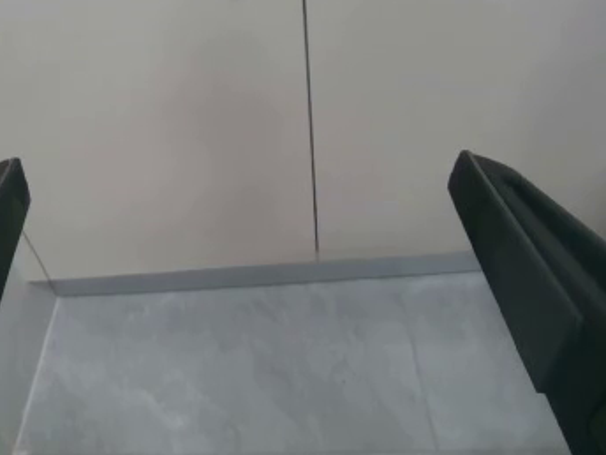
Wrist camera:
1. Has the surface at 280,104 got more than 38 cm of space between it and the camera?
yes
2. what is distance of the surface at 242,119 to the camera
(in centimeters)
66.4 cm
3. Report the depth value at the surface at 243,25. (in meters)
0.578 m
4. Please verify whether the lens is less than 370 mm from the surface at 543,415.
no
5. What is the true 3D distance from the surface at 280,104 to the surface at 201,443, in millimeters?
469 mm
